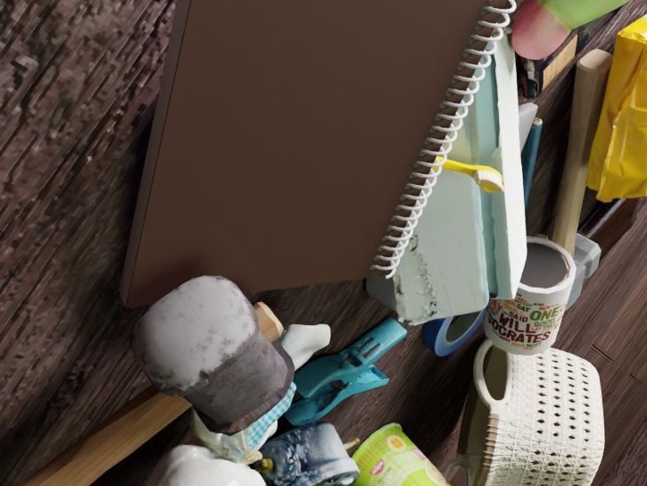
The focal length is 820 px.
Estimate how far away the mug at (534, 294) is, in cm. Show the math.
Edges: (560, 245), (506, 352)
True size parallel to the image plane ≈ 11.6 cm
Apparent size = √((560 − 506)² + (352 − 245)²) = 120 px
Distance from the camera = focal length × true size ÷ apparent size = 820 × 11.6 ÷ 120 = 79.3 cm
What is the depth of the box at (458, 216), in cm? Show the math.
Edges: (513, 51), (396, 312)
True size parallel to the image plane ≈ 19.6 cm
Apparent size = √((513 − 396)² + (312 − 51)²) = 286 px
Distance from the camera = focal length × true size ÷ apparent size = 820 × 19.6 ÷ 286 = 56.2 cm
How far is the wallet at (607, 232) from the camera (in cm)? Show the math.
Edges: (642, 200), (599, 246)
True size parallel to the image plane ≈ 8.0 cm
Apparent size = √((642 − 599)² + (246 − 200)²) = 63 px
Distance from the camera = focal length × true size ÷ apparent size = 820 × 8.0 ÷ 63 = 104.1 cm
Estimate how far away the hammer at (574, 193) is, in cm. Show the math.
Edges: (586, 53), (571, 306)
True size parallel to the image plane ≈ 25.7 cm
Apparent size = √((586 − 571)² + (306 − 53)²) = 253 px
Distance from the camera = focal length × true size ÷ apparent size = 820 × 25.7 ÷ 253 = 83.3 cm
